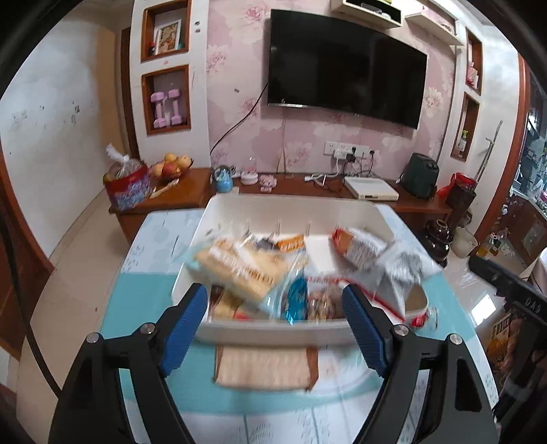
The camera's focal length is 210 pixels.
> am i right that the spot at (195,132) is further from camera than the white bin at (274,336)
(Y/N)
Y
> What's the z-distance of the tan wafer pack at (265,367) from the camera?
Maybe 21.7cm.
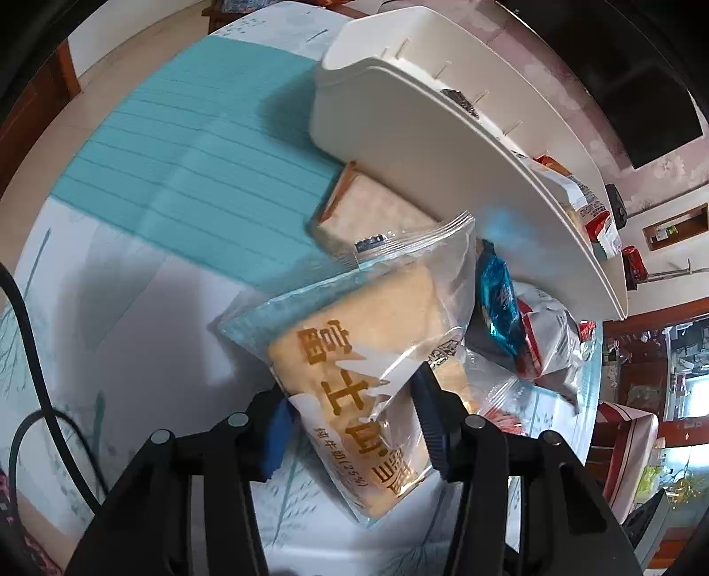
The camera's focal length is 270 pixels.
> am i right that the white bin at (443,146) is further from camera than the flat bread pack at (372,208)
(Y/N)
N
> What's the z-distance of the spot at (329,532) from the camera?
Maybe 12.0cm.
